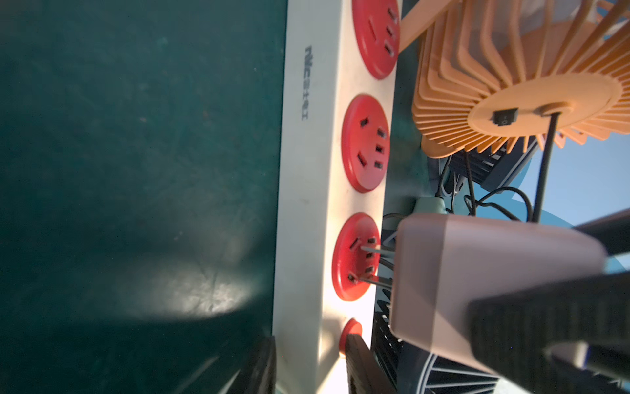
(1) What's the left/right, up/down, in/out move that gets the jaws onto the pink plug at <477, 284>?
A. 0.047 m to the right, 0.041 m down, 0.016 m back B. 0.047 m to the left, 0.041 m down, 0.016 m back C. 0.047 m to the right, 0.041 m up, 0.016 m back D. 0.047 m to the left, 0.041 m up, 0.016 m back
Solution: C
